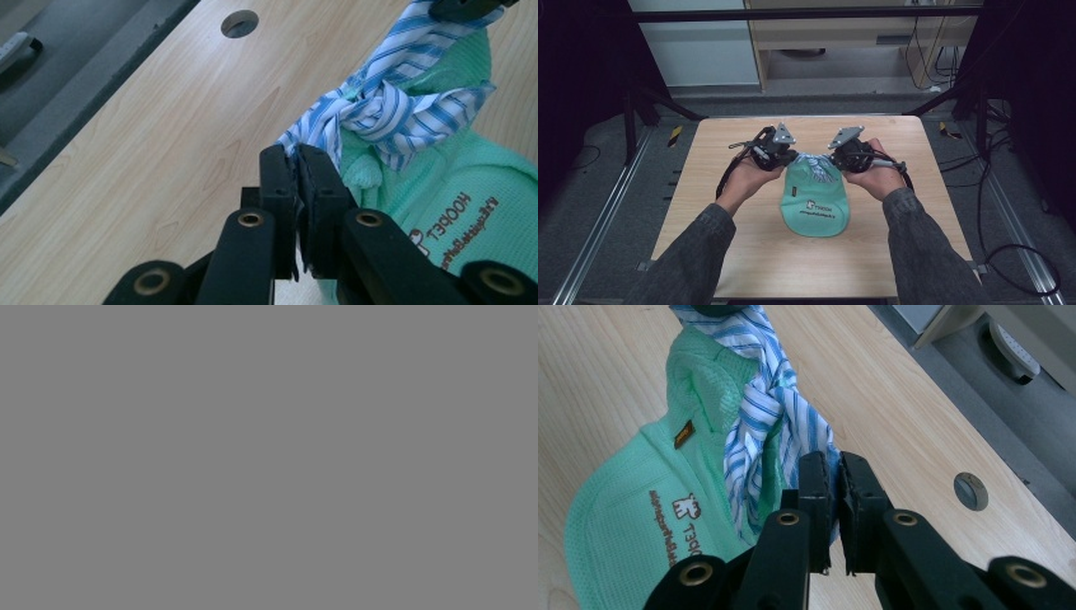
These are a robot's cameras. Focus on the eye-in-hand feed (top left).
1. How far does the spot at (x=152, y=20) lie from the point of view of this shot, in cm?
Close to 131.9 centimetres.
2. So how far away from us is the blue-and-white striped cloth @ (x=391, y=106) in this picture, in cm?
Depth: 10.1 centimetres.
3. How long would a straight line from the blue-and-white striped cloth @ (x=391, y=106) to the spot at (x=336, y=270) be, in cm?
Somewhere around 5.5 centimetres.
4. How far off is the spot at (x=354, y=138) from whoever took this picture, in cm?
I'd estimate 11.7 centimetres.
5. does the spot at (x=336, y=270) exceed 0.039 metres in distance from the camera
yep
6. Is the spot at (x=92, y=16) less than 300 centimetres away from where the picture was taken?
yep
